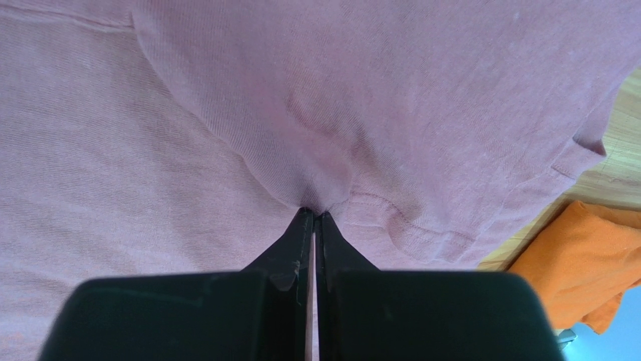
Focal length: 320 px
depth to the spot at (387, 216)	7.4 in
depth to the spot at (198, 227)	6.0 in
the spot at (391, 57) observed depth	5.2 in
the spot at (601, 173)/the spot at (128, 86) closer to camera	the spot at (128, 86)
depth at the spot at (210, 120)	4.8 in
the spot at (462, 117) z-depth	6.4 in
